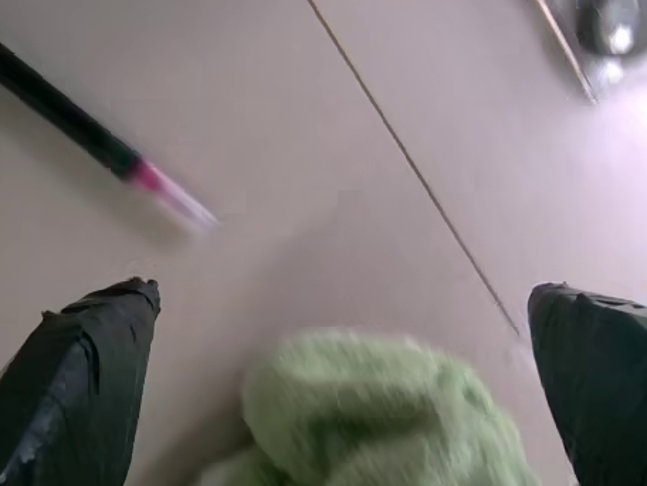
What depth would a depth sensor at the camera report for point (81, 189)? Write numbers in words.

One hundred eighty millimetres.

How far does point (507, 257) lie from the point of view of this shot? Write numbers in words.

Three hundred twenty-nine millimetres.

what is the distance from camera to point (480, 3) minus the distance to point (388, 128)
Write numbers in words.

Fifty-three millimetres.

What's the distance between point (114, 427) and point (609, 255)? Write numbers in words.

Three hundred ninety-two millimetres.

Give me the range from the camera to point (609, 255). Write numbers in words.

Three hundred ninety-six millimetres.

Camera-to-point (56, 445) range? Write numbers in words.

Fifty-eight millimetres.

Estimate the camera's range to point (114, 427). Write numbers in words.

Seventy-six millimetres.

